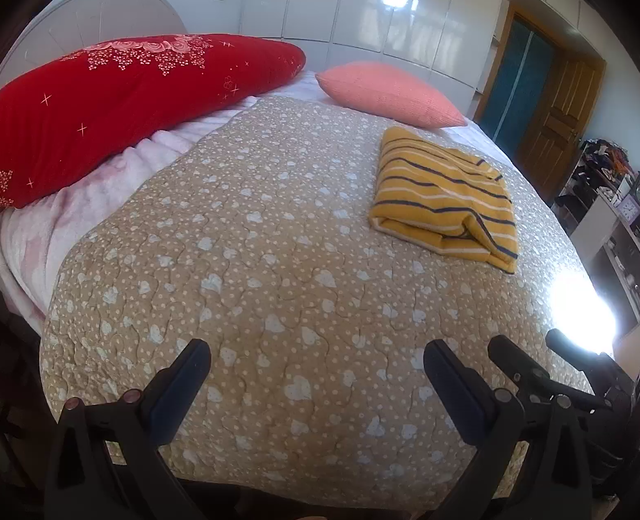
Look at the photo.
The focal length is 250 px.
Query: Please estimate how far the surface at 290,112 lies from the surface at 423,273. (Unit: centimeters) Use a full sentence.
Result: The distance from the surface at 290,112 to the surface at 423,273 is 45.7 cm.
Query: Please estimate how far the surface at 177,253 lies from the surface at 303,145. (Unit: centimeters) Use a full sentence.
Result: The distance from the surface at 177,253 to the surface at 303,145 is 29.2 cm.
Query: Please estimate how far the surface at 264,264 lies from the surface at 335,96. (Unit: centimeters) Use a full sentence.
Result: The distance from the surface at 264,264 to the surface at 335,96 is 58.5 cm.
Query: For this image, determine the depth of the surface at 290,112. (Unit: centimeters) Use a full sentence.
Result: The distance from the camera to the surface at 290,112 is 49.0 cm.
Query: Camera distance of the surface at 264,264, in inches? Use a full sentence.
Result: The range from the camera to the surface at 264,264 is 8.3 in.
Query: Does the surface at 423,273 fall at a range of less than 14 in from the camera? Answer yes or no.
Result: yes
